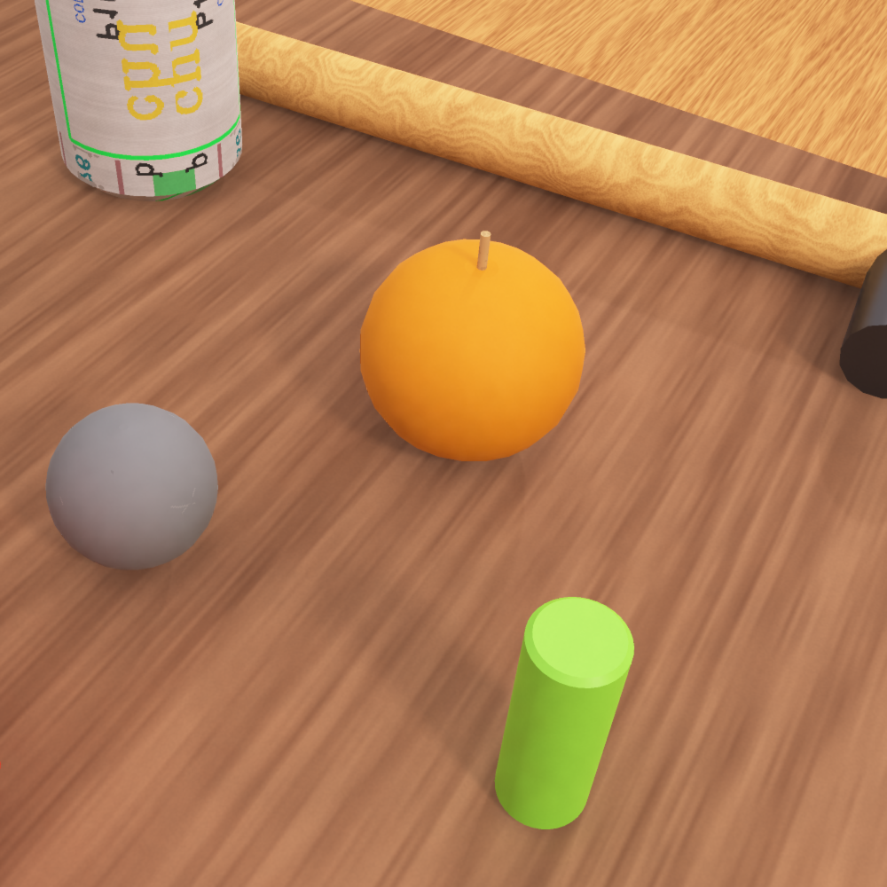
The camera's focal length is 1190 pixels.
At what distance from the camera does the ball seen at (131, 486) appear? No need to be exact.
266 millimeters.
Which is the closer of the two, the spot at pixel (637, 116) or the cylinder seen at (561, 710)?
The cylinder seen at (561, 710).
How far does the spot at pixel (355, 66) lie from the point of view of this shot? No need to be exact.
426 millimeters.
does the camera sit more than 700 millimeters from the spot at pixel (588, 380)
Nope.
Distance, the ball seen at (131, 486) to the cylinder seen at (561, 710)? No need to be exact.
110 millimeters.
